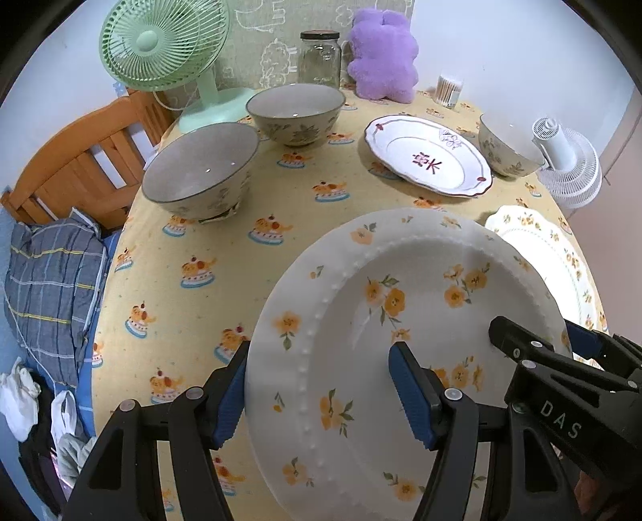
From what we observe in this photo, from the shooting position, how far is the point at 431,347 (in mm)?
128

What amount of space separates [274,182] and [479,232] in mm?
220

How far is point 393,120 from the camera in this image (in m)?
0.288

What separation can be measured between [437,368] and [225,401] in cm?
11.1

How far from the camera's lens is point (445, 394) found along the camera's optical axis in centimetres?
7.2

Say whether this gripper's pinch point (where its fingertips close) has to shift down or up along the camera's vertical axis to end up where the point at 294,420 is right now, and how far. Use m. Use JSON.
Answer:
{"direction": "down", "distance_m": 0.021}

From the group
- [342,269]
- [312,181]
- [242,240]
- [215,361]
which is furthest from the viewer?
[312,181]

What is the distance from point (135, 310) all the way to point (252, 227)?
152mm

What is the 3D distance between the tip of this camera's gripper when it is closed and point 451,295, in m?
0.083

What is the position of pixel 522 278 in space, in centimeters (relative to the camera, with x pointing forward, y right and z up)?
(12.4, 13.1, 0.1)

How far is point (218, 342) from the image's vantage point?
0.617 ft

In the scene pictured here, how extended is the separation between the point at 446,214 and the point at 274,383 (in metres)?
0.139

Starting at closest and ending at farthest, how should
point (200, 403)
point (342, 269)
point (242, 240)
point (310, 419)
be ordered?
point (200, 403), point (310, 419), point (342, 269), point (242, 240)

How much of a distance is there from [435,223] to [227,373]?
13.7 centimetres

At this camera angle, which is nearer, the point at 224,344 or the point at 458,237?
the point at 458,237

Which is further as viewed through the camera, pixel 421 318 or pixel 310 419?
pixel 421 318

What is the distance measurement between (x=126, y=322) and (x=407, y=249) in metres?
0.262

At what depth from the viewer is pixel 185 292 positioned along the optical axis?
206 mm

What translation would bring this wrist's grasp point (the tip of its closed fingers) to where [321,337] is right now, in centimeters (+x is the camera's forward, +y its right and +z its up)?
(-2.5, -0.1, 1.0)

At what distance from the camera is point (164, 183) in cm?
20.2

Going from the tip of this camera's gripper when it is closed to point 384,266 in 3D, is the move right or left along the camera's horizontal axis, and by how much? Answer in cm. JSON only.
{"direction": "right", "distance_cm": 3.3}

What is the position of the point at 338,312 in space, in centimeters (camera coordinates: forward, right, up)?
(11.5, 0.7, -1.5)

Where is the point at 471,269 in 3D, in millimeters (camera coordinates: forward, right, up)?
(136, 93, 7)

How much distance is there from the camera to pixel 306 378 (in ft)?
0.311

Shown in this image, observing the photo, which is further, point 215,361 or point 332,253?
point 215,361

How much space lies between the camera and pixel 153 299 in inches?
7.93

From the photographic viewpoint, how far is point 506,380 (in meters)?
0.115
